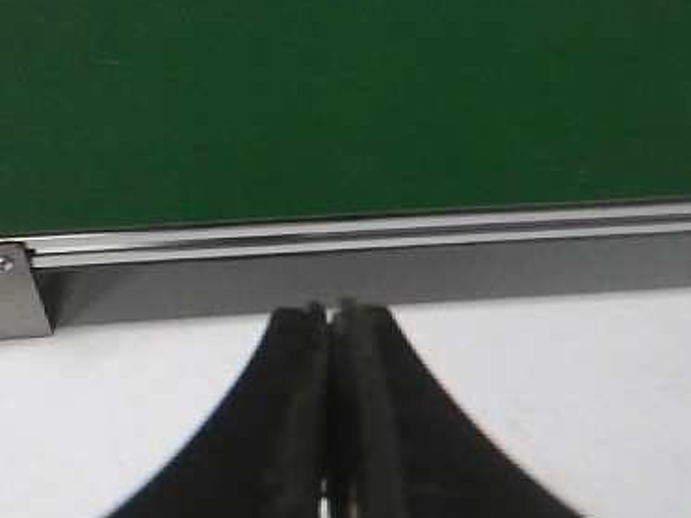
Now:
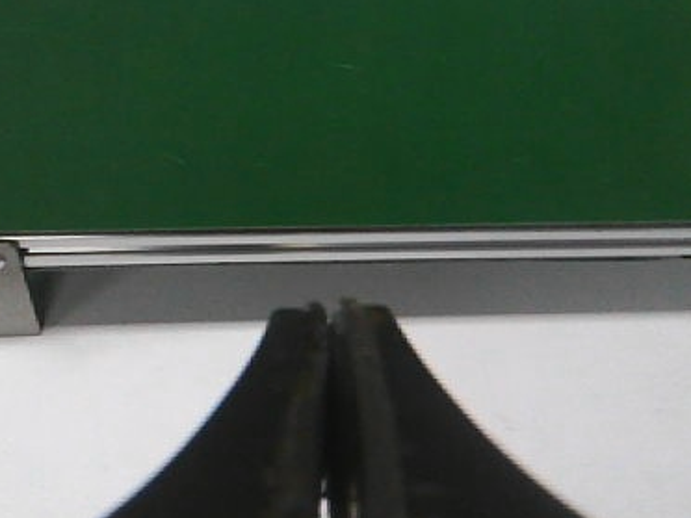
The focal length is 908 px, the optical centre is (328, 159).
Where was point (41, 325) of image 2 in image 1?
[53, 326]
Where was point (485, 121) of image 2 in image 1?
[488, 105]
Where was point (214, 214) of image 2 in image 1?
[220, 207]
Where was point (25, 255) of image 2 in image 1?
[32, 256]
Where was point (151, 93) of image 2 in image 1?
[153, 90]
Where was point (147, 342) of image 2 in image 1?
[159, 339]
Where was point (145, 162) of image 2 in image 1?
[150, 158]
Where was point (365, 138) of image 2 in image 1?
[368, 126]
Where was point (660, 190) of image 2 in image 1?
[666, 166]
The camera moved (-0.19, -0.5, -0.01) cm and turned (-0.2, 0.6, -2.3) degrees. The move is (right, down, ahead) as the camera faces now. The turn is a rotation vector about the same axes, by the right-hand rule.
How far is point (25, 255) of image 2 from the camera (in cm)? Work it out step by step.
Match in image 1: (32, 256)
Lens distortion: small
Corrected for the turn = (32, 256) rotated by (0.2, -0.6, 2.3) degrees = (18, 241)
Shift in y = 241 - 255 = -14 px
Pixels from centre = 241 - 159 = 82 px
Depth = (focal length × move down - pixels from centre × move ahead) / shift = (908 × (-0.5) - 82 × (-0.01)) / (-14) = (-454 - (-0.82)) / (-14) = -453.18 / (-14) = 32.4 cm
